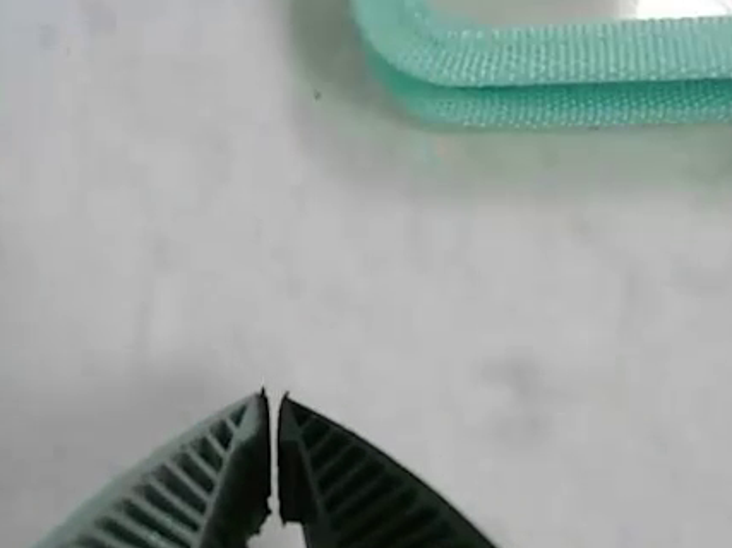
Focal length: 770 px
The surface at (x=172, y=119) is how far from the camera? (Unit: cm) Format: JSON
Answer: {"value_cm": 19.6}
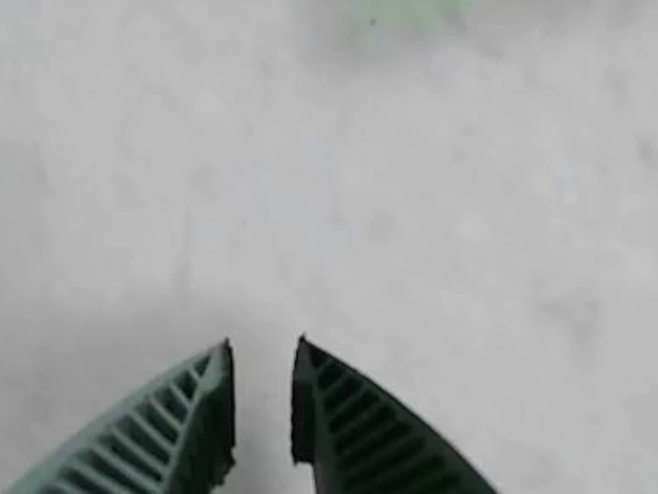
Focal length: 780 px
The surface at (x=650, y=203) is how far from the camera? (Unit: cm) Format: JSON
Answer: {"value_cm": 15.0}
